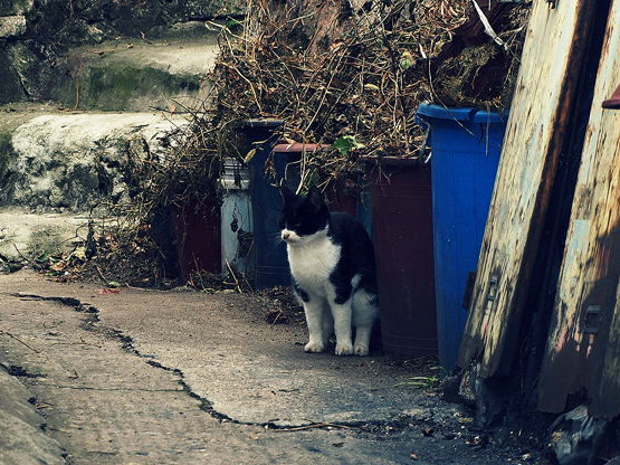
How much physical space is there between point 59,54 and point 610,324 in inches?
480

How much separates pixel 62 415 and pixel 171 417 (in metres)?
0.40

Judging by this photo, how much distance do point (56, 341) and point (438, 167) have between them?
2554 mm

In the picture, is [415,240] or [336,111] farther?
[336,111]

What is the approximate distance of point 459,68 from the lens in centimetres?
650

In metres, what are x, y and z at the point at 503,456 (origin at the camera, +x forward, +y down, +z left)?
(5.15, 0.69, -0.60)

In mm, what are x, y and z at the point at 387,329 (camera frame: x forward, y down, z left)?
(7739, 448, -357)

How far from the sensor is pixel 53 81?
53.7 ft

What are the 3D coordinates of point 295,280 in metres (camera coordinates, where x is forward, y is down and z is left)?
(8.26, 0.23, 0.07)

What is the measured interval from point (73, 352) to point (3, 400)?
92.6 inches

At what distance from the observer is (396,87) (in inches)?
311

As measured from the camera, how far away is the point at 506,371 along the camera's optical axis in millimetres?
5548

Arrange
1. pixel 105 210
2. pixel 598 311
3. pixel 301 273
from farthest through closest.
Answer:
1. pixel 105 210
2. pixel 301 273
3. pixel 598 311

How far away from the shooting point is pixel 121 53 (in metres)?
16.0

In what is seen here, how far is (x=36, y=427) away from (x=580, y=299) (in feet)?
5.64

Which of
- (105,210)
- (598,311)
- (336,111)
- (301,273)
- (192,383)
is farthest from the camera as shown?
(105,210)

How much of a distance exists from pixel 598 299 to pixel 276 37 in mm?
7066

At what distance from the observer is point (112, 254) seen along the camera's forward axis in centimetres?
1268

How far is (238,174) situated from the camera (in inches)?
444

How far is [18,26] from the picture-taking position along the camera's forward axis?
16.1 metres

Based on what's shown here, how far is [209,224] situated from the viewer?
1178 centimetres

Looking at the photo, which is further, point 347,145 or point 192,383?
point 347,145

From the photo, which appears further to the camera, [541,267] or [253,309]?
[253,309]
